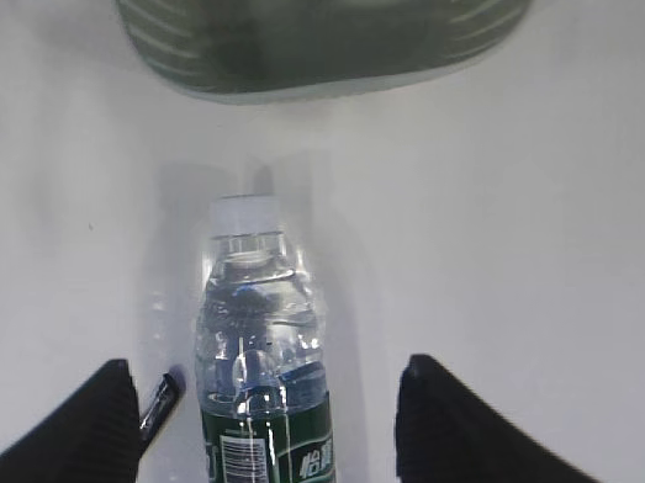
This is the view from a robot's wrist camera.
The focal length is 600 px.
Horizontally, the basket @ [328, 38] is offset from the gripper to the right.
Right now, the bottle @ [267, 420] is 14.7 centimeters from the gripper tips.
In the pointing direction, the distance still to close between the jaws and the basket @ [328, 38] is 20.6 centimeters.
